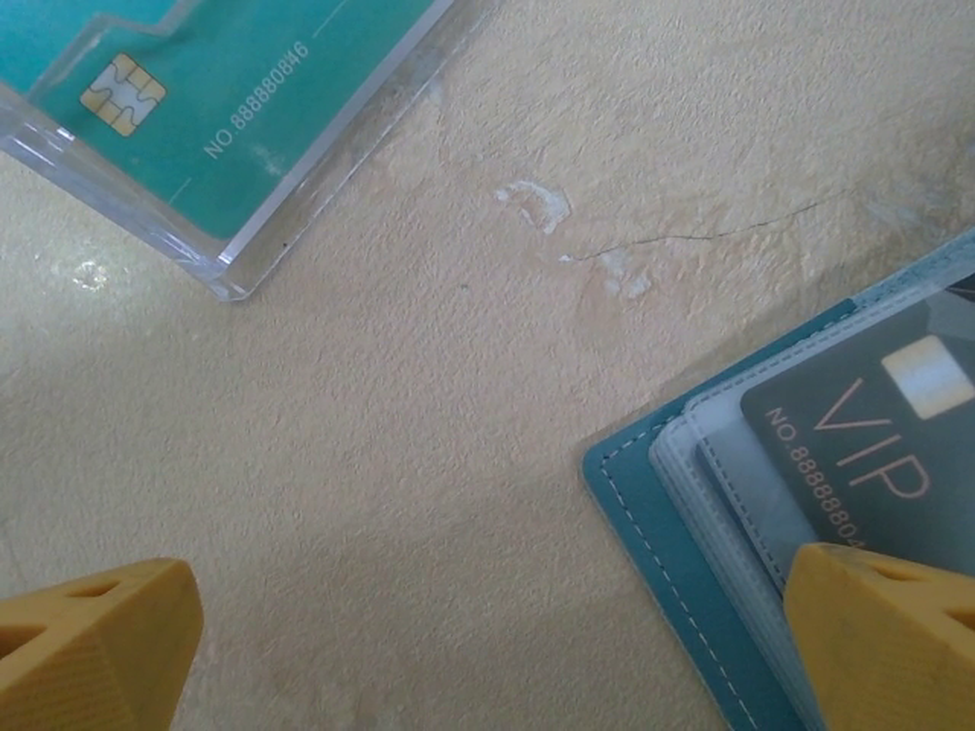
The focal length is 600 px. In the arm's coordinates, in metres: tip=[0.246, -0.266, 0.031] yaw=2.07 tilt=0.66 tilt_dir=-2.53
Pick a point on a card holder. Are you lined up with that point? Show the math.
Card holder: at (640, 491)
Where the gripper would land if lowered vertically: (494, 564)
Offset right in the picture: about 0.026 m
Offset up in the picture: about 0.013 m
Picture right, in the arm's axes = (cos(yaw), sin(yaw)) = (cos(2.07), sin(2.07)) = (-0.479, 0.878)
Picture up, in the arm's axes = (-sin(yaw), cos(yaw)) = (-0.878, -0.479)
Move = offset right * picture right + offset up * picture up = 0.026 * (-0.479, 0.878) + 0.013 * (-0.878, -0.479) = (-0.024, 0.017) m
New position = tip + move = (0.246, -0.266) + (-0.024, 0.017) = (0.222, -0.249) m
Length of the move = sqrt((-0.024)^2 + 0.017^2) = 0.029 m
Lined up (within 0.02 m)? 0.029 >= 0.02, so no
